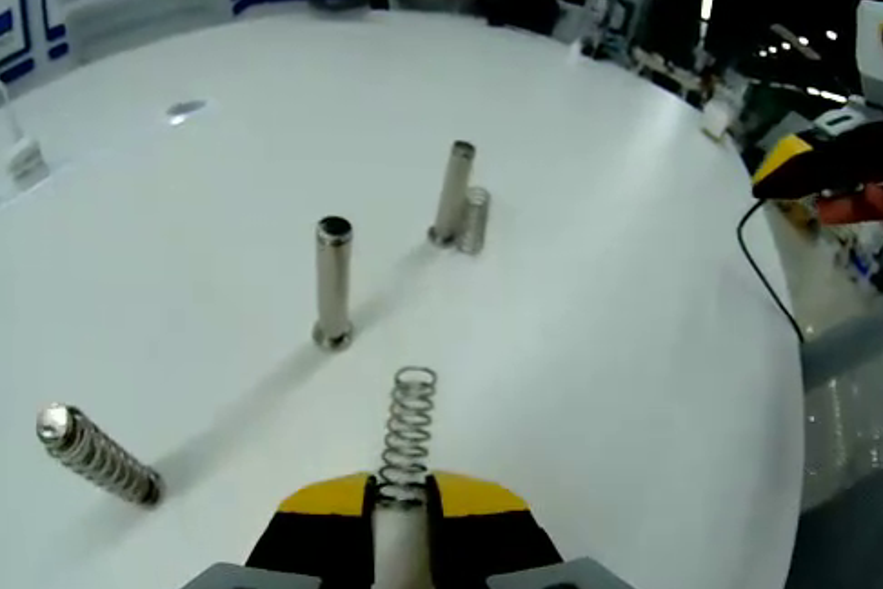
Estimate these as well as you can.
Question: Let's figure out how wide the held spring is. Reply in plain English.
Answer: Around 1.6 cm across.

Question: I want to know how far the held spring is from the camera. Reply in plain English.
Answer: It's about 13.8 cm away.

